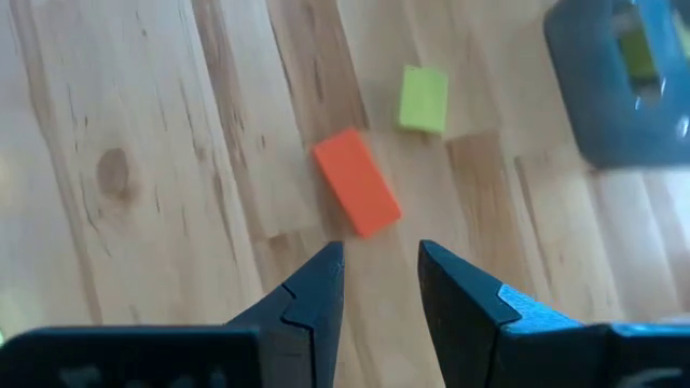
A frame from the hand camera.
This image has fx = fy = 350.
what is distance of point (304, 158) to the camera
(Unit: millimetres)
~211 mm

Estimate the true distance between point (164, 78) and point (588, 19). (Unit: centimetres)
~25.2 cm

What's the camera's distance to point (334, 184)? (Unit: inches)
~7.9 in

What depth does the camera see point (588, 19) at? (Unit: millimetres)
~206 mm

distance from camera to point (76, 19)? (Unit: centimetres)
~19.9 cm

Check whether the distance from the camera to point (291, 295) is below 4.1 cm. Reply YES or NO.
NO

